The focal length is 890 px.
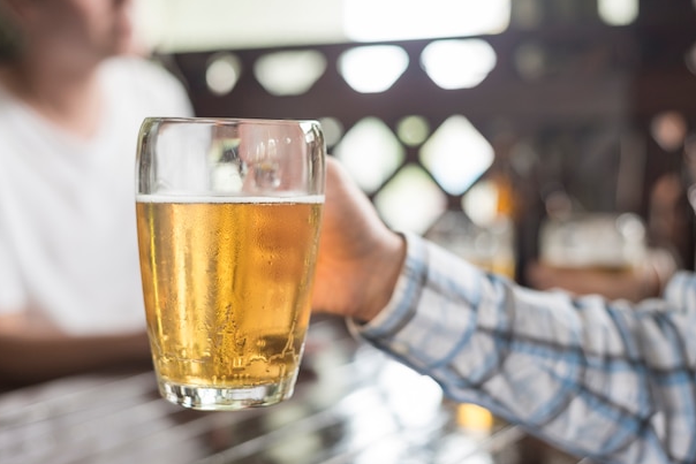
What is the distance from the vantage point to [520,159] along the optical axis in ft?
9.50

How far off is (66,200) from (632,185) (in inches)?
70.8

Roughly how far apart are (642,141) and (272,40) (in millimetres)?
2381

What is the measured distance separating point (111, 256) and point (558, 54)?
1556 mm

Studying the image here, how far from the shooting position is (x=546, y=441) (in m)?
0.99

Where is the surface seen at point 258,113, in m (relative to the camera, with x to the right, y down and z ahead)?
(-0.34, -0.46, 3.41)

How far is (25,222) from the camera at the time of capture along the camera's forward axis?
2152 mm

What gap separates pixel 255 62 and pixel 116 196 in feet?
4.01

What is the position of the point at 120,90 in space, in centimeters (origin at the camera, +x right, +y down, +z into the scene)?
(-66, -41, 257)

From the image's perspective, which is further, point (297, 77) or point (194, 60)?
point (297, 77)

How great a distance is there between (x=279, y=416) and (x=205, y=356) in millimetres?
454

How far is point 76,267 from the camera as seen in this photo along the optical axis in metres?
2.22

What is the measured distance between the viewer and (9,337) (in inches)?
68.0

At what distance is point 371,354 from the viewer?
150 cm

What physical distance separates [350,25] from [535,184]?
165cm

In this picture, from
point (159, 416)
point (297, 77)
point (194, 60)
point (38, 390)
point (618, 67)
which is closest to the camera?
point (159, 416)

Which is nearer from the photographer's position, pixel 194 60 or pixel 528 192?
pixel 528 192

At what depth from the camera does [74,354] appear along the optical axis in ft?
5.61

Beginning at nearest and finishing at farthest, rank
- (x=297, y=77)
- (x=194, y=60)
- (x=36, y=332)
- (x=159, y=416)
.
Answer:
(x=159, y=416) → (x=36, y=332) → (x=194, y=60) → (x=297, y=77)

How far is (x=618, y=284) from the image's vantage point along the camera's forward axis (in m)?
2.00

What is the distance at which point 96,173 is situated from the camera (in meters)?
2.30

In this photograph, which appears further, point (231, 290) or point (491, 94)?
point (491, 94)

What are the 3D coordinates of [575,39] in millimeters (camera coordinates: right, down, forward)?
(721, -610, 2809)
